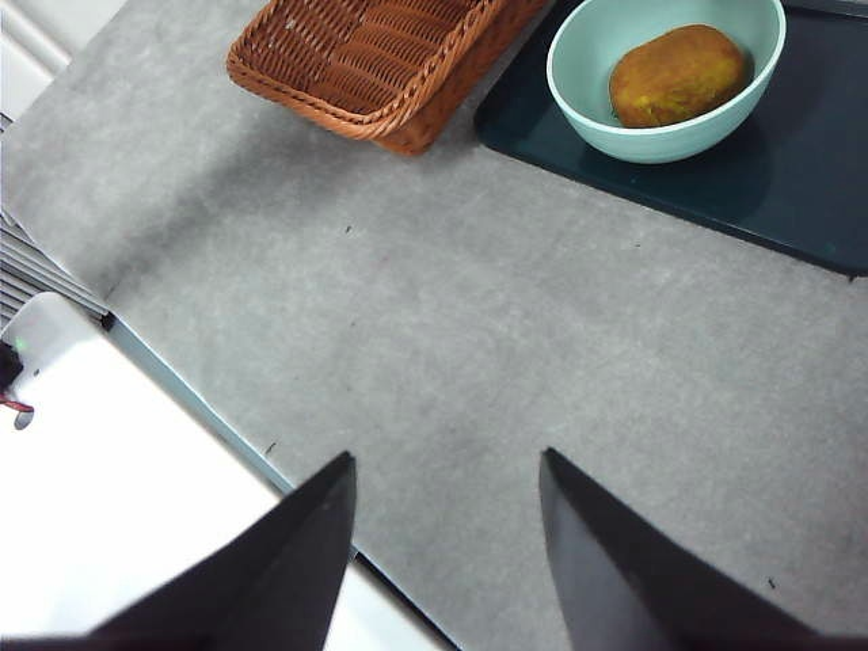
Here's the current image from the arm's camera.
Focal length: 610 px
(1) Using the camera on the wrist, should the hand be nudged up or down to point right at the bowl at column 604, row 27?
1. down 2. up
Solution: 2
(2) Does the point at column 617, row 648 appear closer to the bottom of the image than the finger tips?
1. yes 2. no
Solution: 1
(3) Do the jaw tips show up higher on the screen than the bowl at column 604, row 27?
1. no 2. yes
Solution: 1
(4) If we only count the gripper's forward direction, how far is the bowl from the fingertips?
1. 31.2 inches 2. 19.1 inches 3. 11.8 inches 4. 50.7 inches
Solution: 3
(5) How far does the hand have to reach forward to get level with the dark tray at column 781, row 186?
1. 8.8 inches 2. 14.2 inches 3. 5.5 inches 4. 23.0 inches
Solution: 1
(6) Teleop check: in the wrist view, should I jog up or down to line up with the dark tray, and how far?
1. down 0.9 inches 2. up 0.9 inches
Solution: 2
